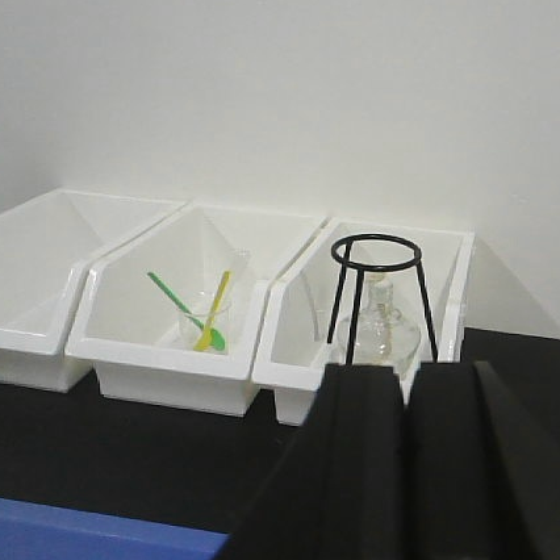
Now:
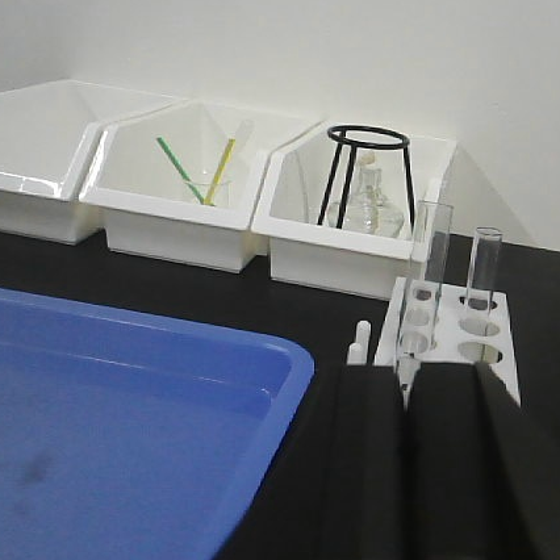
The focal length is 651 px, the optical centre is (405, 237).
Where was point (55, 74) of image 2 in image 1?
[46, 183]
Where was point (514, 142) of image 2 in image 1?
[536, 231]
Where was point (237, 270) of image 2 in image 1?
[240, 413]
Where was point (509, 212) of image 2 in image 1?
[535, 304]
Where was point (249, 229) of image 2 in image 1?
[249, 379]
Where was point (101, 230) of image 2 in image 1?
[93, 373]
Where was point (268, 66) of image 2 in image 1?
[267, 165]
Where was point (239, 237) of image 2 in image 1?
[240, 384]
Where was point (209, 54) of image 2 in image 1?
[204, 156]
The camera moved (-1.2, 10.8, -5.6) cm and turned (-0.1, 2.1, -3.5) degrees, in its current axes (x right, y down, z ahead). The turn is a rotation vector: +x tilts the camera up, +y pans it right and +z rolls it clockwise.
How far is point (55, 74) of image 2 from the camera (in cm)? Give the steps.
In image 1: (46, 183)
Lens distortion: small
With the camera's turn undone = (46, 183) rotated by (0.1, -2.1, 3.5) degrees = (18, 158)
Disparity in y = 158 - 74 = 84 px
Pixels from centre = 158 - 237 = -79 px
Depth = (focal length * move down - pixels from centre * move ahead) / disparity = (651 * 10.8 - (-79) * (-5.6)) / 84 = (7030.8 - 442.4) / 84 = 6588.4 / 84 = 78.4 cm
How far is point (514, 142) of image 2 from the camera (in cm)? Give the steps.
In image 1: (536, 231)
Lens distortion: small
With the camera's turn undone = (536, 231) rotated by (0.1, -2.1, 3.5) degrees = (512, 237)
Disparity in y = 237 - 142 = 95 px
Pixels from centre = 237 - 237 = 0 px
Depth = (focal length * move down - pixels from centre * move ahead) / disparity = (651 * 10.8 - 0 * (-5.6)) / 95 = (7030.8 - 0) / 95 = 7030.8 / 95 = 74.0 cm
